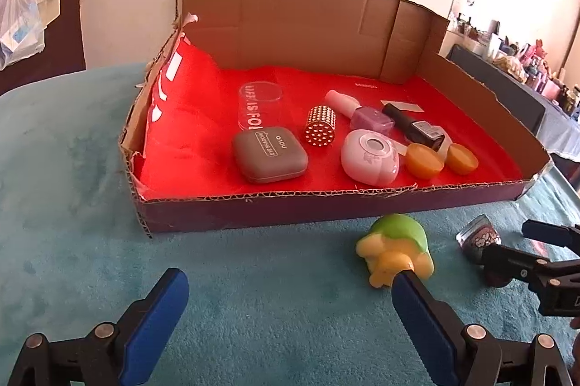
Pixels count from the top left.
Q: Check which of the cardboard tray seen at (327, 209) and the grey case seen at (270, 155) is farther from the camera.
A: The grey case
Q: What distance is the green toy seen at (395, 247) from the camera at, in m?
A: 0.139 m
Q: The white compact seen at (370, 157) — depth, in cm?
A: 19.4 cm
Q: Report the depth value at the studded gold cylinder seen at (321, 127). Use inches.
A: 8.6 in
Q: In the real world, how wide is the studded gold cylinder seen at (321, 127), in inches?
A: 0.9 in
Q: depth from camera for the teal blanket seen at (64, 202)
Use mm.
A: 154 mm
